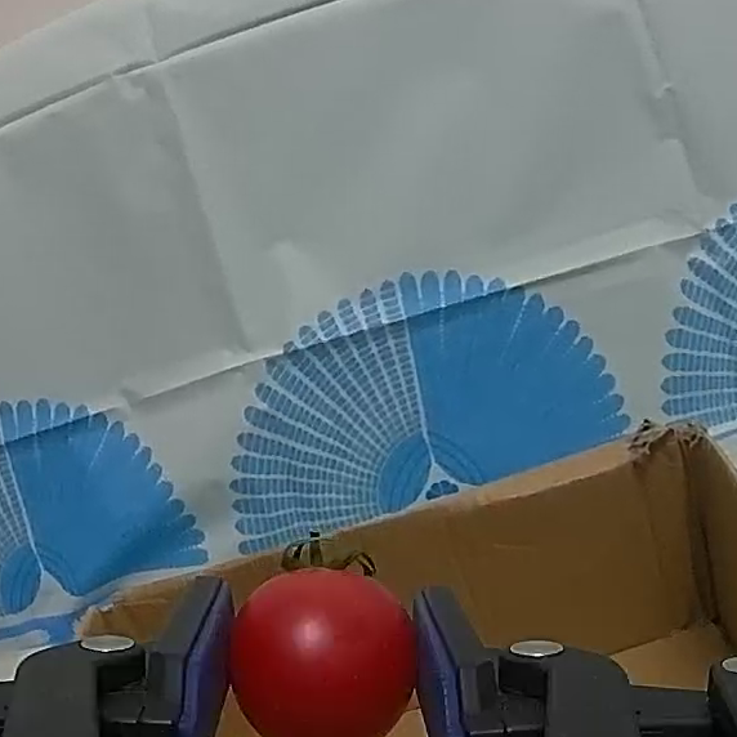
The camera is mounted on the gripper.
> Could a parallel gripper set to 0.05 m close around the red tomato at x=320, y=660?
yes
